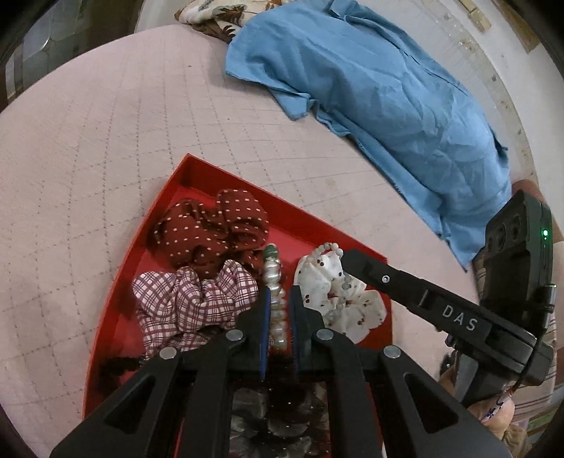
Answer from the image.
For this image, determine the depth of pixel (x=149, y=333).
1) 3 cm
2) 5 cm
3) 10 cm
4) 1 cm
Answer:
3
For this image, determine the depth of pixel (x=400, y=330).
1) 12 cm
2) 25 cm
3) 3 cm
4) 6 cm
Answer:
2
For this image, determine the depth of pixel (x=405, y=379). In cm, please. Round it.
Answer:
5 cm
For this image, determine the depth of pixel (x=326, y=239).
1) 22 cm
2) 11 cm
3) 43 cm
Answer:
1
For this image, determine the depth of pixel (x=428, y=83).
1) 75 cm
2) 39 cm
Answer:
2
For this image, determine the depth of pixel (x=405, y=153).
1) 69 cm
2) 113 cm
3) 43 cm
4) 26 cm
Answer:
3
distance from camera to pixel (x=366, y=82)?
1) 34 cm
2) 52 cm
Answer:
1
How much distance lies between pixel (x=149, y=333) and pixel (x=405, y=379), point to point?
1) 7 cm
2) 4 cm
3) 12 cm
4) 2 cm
Answer:
3
